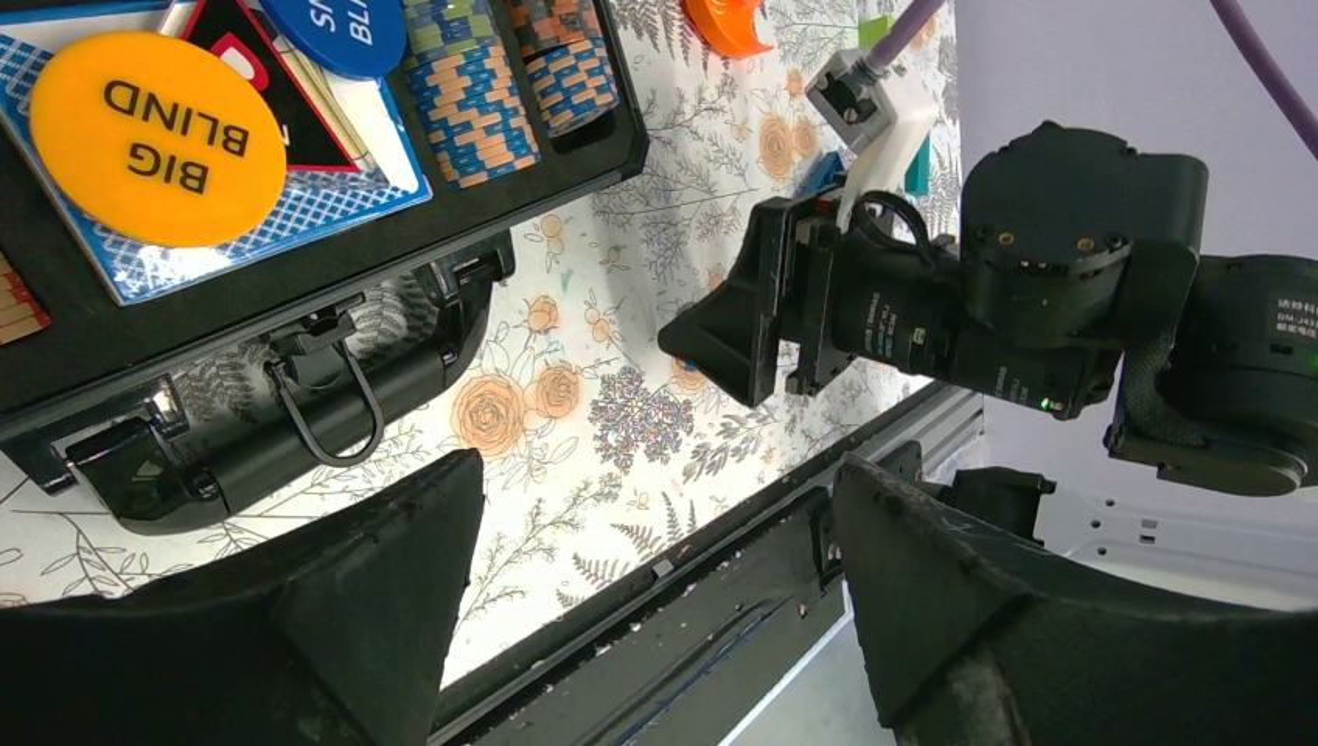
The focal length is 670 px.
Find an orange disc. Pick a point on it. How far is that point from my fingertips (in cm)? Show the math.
Where the fingertips would meet: at (652, 464), depth ≈ 14.9 cm
Orange disc: at (157, 139), depth ≈ 15.3 cm
Ahead = object depth − fingertip depth = 15.3 − 14.9 = 0.4 cm
Right of the fingertips ≈ -11.5 cm
Down from the fingertips ≈ -7.5 cm
Distance = √(ahead² + right² + down²) = √(0.4² + (-11.5)² + (-7.5)²) = 13.7 cm
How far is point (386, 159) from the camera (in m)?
0.202
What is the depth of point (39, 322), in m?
0.152
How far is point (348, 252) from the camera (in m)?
0.207
